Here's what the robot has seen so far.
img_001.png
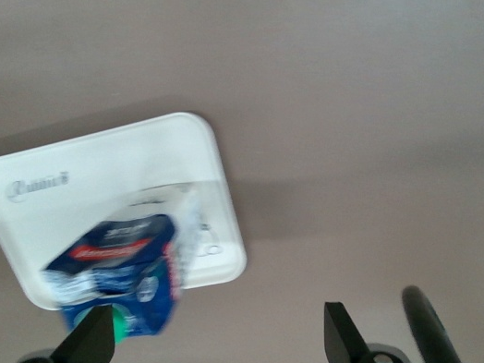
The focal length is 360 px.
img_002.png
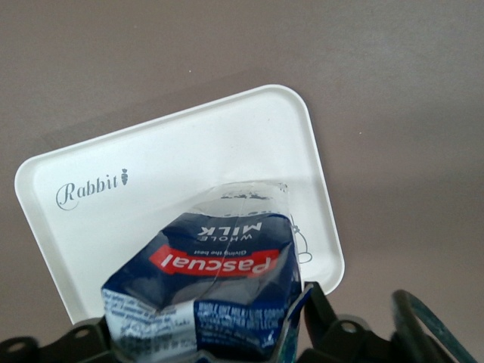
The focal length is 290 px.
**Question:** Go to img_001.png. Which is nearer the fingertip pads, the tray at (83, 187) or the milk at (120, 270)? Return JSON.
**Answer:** {"value": "milk"}

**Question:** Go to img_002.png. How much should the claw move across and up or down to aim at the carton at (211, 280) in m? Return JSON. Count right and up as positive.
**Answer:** {"right_m": -0.002, "up_m": 0.030}

